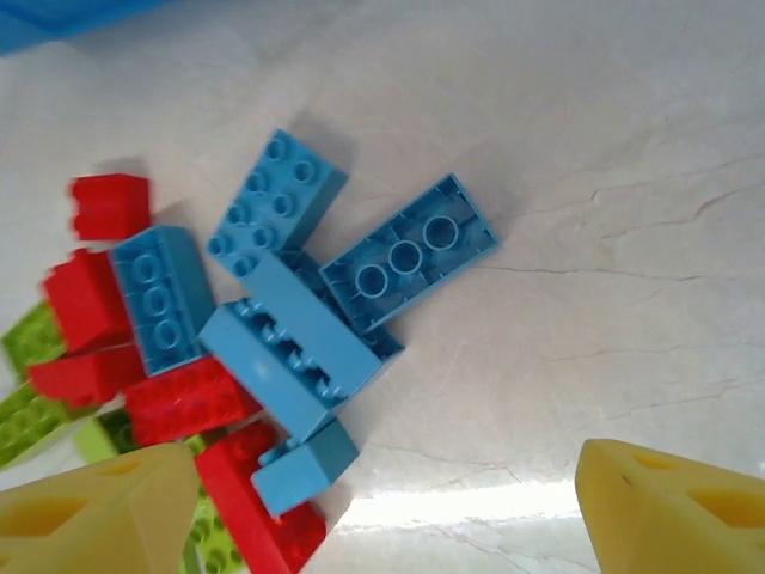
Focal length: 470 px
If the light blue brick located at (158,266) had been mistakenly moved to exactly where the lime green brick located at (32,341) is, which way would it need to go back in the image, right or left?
Right.
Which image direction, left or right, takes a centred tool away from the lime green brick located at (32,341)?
Right.
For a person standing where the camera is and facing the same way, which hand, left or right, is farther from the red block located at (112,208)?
Right.
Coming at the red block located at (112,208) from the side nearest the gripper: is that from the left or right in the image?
Right.
